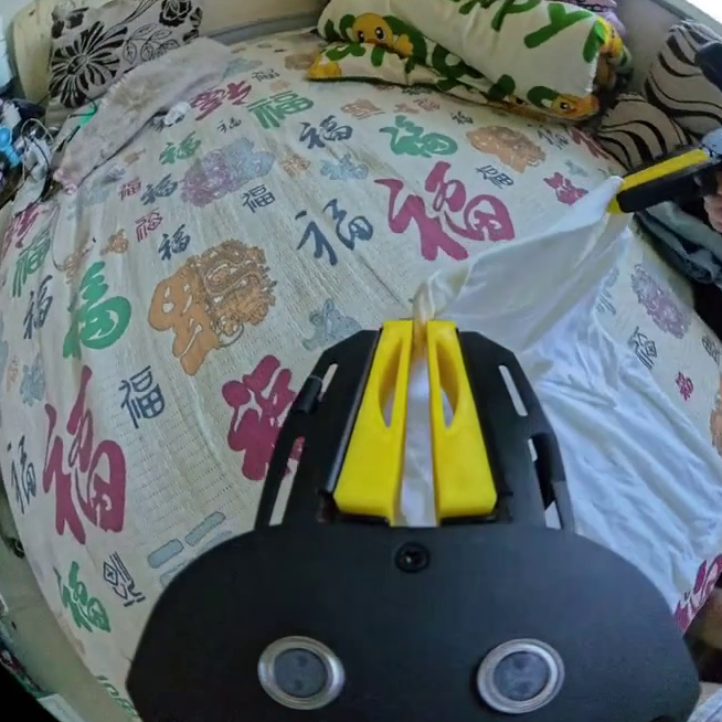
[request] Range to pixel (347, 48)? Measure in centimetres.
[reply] 49.5 centimetres
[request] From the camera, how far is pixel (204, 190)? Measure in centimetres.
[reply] 40.6 centimetres
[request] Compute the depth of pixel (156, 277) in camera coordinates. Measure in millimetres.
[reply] 356 millimetres
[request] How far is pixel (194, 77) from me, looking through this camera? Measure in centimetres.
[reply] 50.3 centimetres
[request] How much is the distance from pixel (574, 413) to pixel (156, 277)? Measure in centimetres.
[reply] 52.8 centimetres
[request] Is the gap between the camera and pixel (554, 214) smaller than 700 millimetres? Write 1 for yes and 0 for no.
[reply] 1
